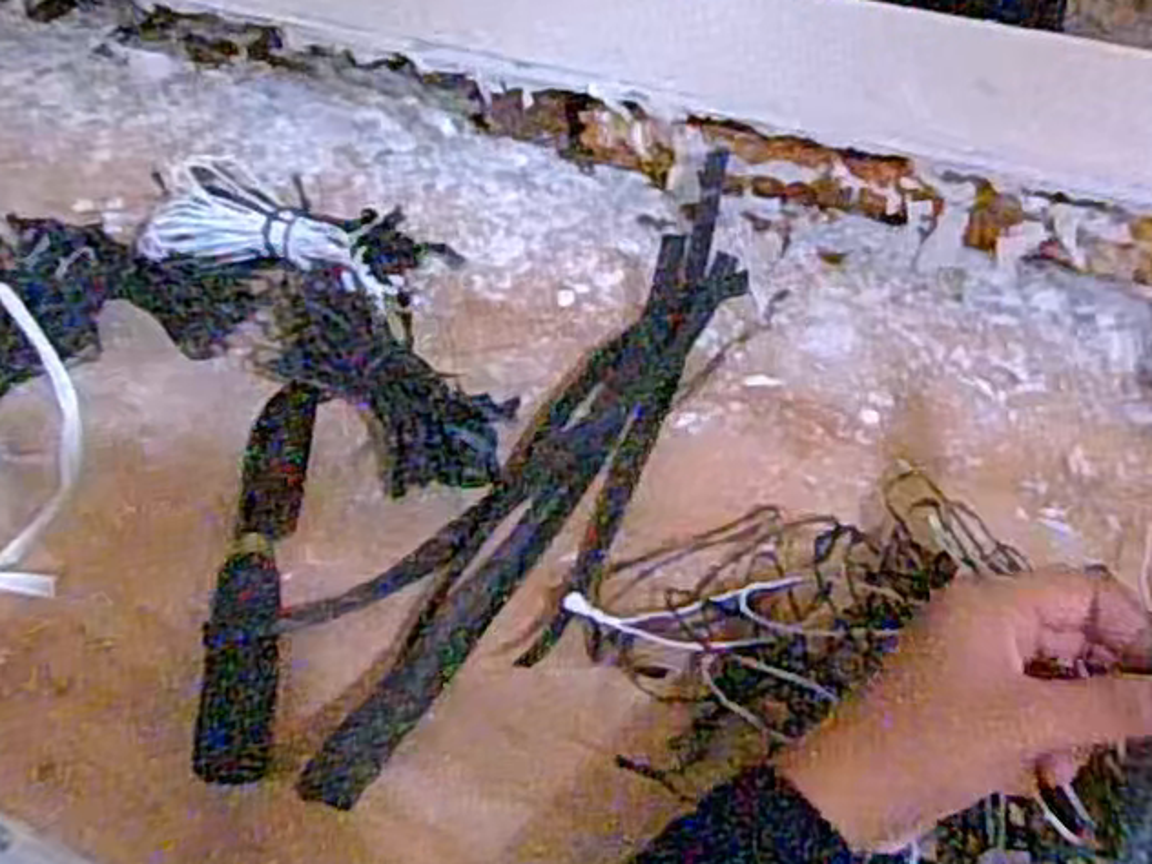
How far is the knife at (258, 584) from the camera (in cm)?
50.4
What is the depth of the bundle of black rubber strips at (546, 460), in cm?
54.3
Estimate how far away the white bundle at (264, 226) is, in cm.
61.3
